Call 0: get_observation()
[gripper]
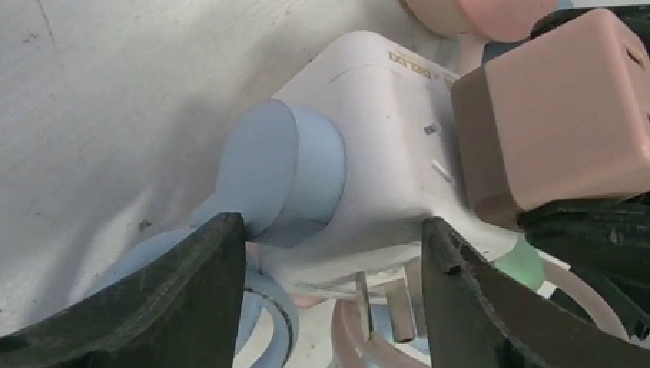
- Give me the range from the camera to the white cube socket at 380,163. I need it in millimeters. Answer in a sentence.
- The white cube socket at 380,163 lies at roughly 144 mm from the camera.
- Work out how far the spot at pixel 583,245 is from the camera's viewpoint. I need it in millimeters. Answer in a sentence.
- The distance between the lens and the spot at pixel 583,245 is 141 mm.
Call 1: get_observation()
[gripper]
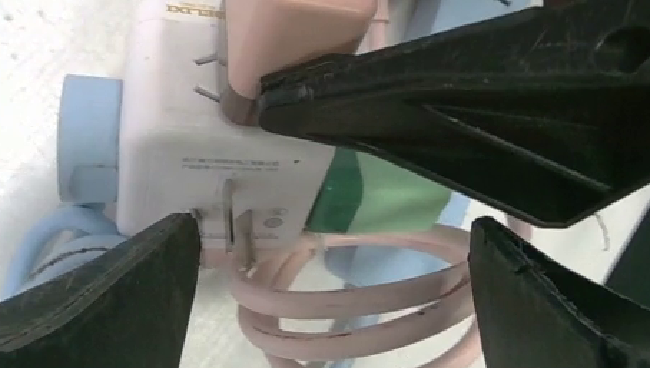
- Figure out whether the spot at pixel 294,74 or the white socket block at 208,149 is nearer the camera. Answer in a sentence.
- Between the white socket block at 208,149 and the spot at pixel 294,74, the one closer to the camera is the spot at pixel 294,74.
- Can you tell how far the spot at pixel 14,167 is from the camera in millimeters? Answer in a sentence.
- The depth of the spot at pixel 14,167 is 218 mm.
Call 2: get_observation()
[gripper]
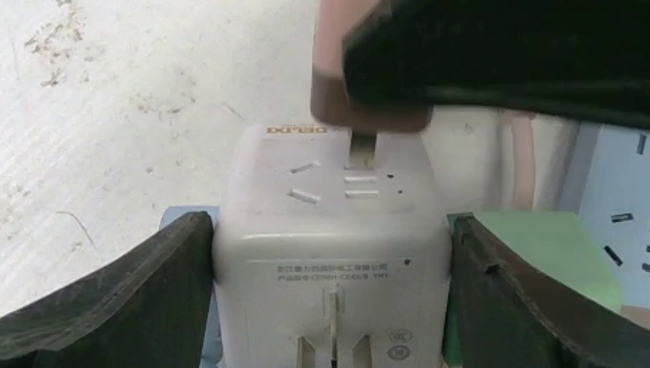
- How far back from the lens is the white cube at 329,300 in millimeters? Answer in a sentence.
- Looking through the camera, the white cube at 329,300 is about 144 mm away.
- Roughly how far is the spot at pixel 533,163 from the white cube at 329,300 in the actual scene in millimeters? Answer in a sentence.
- In the real scene, the spot at pixel 533,163 and the white cube at 329,300 are separated by 123 mm, point to point.
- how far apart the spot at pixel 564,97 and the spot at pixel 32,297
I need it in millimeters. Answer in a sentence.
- The estimated distance from the spot at pixel 32,297 to the spot at pixel 564,97 is 187 mm.
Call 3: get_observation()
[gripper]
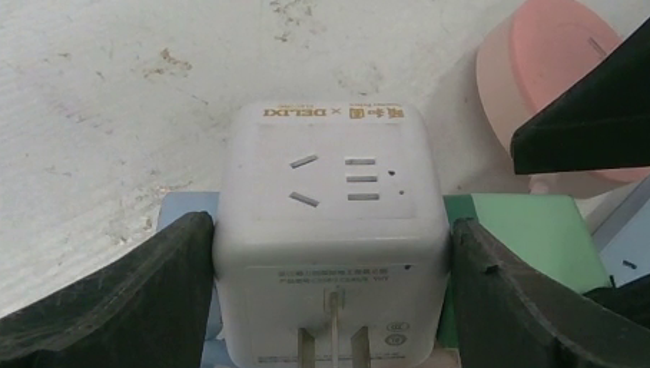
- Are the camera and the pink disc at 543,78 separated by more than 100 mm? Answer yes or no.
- yes
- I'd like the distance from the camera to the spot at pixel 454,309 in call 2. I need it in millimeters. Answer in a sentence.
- The distance from the camera to the spot at pixel 454,309 in call 2 comes out to 135 mm.
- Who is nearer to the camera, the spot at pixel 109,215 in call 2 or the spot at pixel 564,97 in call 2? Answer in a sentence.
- Of the spot at pixel 109,215 in call 2 and the spot at pixel 564,97 in call 2, the camera is closer to the spot at pixel 564,97 in call 2.
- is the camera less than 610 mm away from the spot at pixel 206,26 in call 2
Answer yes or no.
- yes
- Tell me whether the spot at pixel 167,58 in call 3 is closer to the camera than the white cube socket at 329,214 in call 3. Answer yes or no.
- no
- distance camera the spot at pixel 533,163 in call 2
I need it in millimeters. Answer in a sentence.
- From where the picture was taken, the spot at pixel 533,163 in call 2 is about 232 mm away.
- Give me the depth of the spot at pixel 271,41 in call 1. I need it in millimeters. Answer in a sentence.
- The spot at pixel 271,41 in call 1 sits 130 mm from the camera.
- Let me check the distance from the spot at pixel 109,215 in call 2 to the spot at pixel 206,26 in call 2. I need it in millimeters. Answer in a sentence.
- The distance separating the spot at pixel 109,215 in call 2 and the spot at pixel 206,26 in call 2 is roughly 82 mm.
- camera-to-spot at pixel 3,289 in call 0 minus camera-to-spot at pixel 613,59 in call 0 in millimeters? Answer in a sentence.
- Compared with the spot at pixel 613,59 in call 0, the spot at pixel 3,289 in call 0 is farther from the lens by 42 mm.
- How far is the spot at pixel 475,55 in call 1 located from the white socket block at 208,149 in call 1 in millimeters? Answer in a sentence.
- The estimated distance from the white socket block at 208,149 in call 1 to the spot at pixel 475,55 in call 1 is 77 mm.
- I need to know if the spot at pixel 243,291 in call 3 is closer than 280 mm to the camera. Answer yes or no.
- yes
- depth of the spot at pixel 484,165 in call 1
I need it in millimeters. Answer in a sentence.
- From where the picture was taken, the spot at pixel 484,165 in call 1 is about 147 mm away.
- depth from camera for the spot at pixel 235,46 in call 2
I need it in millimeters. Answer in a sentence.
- The image puts the spot at pixel 235,46 in call 2 at a depth of 242 mm.
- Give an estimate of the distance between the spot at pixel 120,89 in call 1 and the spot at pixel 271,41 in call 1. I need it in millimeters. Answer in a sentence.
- The vector from the spot at pixel 120,89 in call 1 to the spot at pixel 271,41 in call 1 has a length of 60 mm.
